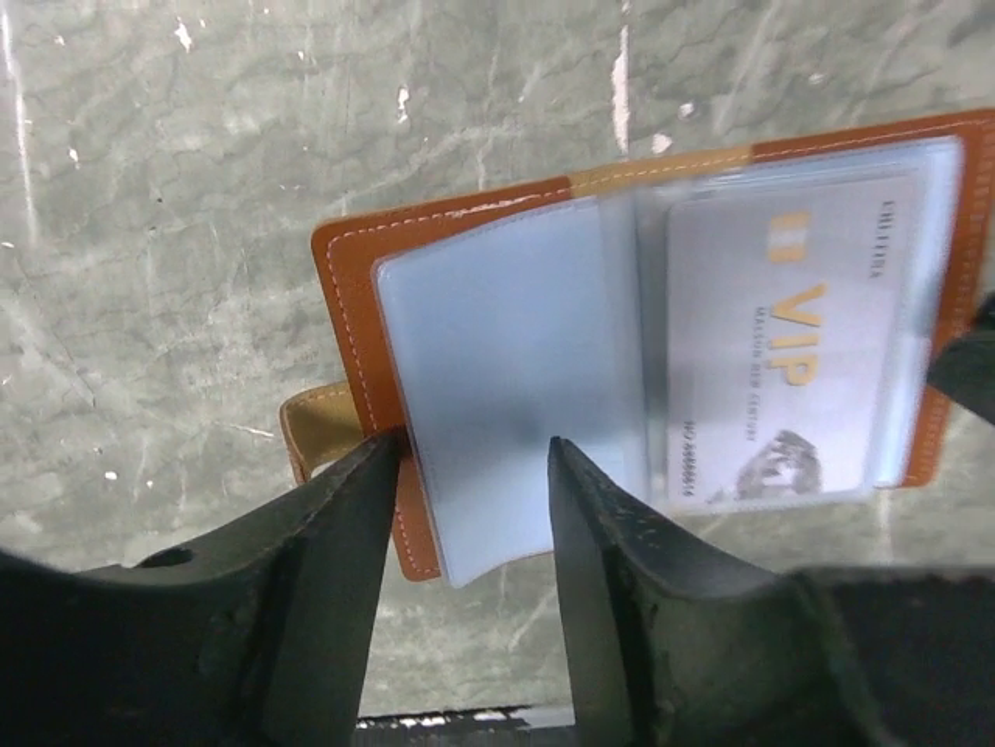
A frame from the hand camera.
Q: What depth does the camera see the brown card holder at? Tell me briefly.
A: In this image, the depth of the brown card holder is roughly 161 millimeters.
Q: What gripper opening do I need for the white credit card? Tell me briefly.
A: The width of the white credit card is 57 millimeters.
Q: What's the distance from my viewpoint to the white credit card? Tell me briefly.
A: From where the picture was taken, the white credit card is about 142 millimeters away.
